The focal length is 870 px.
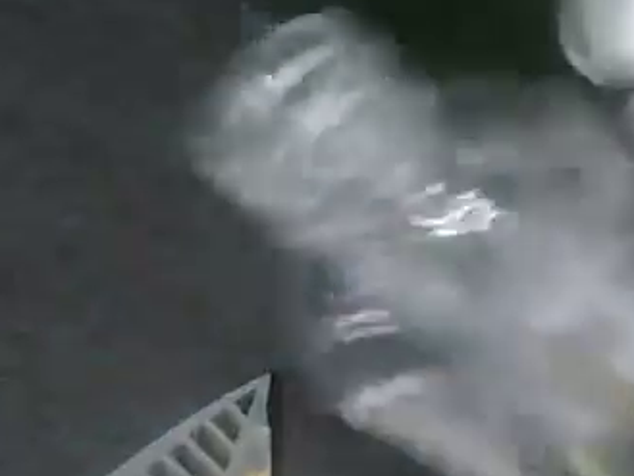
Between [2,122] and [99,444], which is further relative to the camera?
[99,444]

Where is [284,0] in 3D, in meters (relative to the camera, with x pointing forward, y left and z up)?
(0.105, 0.004, 0.028)

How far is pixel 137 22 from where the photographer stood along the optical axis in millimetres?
105

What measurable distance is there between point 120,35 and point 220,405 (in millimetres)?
50

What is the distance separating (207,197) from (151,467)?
0.122 feet

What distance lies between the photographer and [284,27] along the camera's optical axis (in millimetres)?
107

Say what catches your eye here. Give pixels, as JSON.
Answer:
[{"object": "blurred clear bottle", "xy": [434, 272]}]

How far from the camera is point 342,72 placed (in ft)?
0.366

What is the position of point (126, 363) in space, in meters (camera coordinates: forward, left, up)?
(0.146, 0.031, -0.021)

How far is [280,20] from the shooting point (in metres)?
0.106

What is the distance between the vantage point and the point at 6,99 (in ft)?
0.366

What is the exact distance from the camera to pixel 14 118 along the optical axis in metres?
0.113

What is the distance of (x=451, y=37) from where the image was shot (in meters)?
0.110

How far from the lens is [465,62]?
0.112 m
